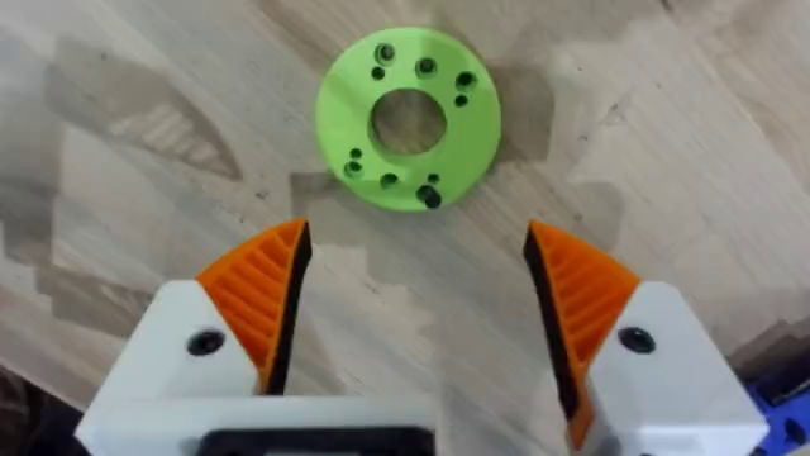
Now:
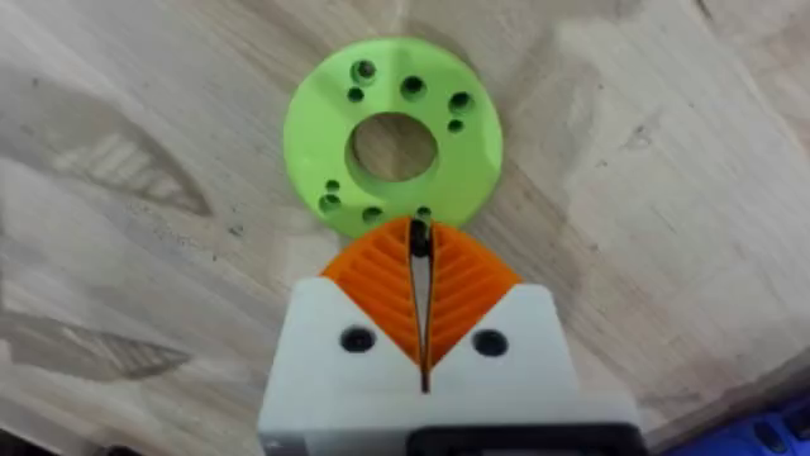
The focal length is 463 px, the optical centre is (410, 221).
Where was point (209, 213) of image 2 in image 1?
[239, 178]
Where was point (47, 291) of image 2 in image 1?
[91, 249]
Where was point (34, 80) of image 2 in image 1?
[103, 55]
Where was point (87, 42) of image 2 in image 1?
[150, 23]
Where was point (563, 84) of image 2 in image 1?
[548, 65]
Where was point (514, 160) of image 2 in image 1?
[507, 133]
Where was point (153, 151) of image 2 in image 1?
[196, 119]
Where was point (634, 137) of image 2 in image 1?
[610, 114]
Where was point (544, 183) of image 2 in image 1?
[533, 154]
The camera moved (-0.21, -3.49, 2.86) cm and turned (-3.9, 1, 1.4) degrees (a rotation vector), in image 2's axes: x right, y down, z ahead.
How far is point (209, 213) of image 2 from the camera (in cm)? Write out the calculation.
In image 1: (239, 178)
Lens distortion: small
Without the rotation = (239, 178) rotated by (3.9, -1, -1.4) degrees = (227, 150)
Shift in y = 150 - 213 = -63 px
Pixels from centre = 150 - 221 = -71 px
Depth = (focal length * move down - pixels from centre * move ahead) / shift = (463 * (-3.49) - (-71) * 2.86) / (-63) = (-1615.87 - (-203.06)) / (-63) = -1412.81 / (-63) = 22.4 cm
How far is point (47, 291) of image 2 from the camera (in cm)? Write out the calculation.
In image 1: (91, 249)
Lens distortion: small
Without the rotation = (91, 249) rotated by (3.9, -1, -1.4) degrees = (80, 226)
Shift in y = 226 - 291 = -65 px
Pixels from centre = 226 - 221 = 5 px
Depth = (focal length * move down - pixels from centre * move ahead) / shift = (463 * (-3.49) - 5 * 2.86) / (-65) = (-1615.87 - 14.3) / (-65) = -1630.17 / (-65) = 25.1 cm
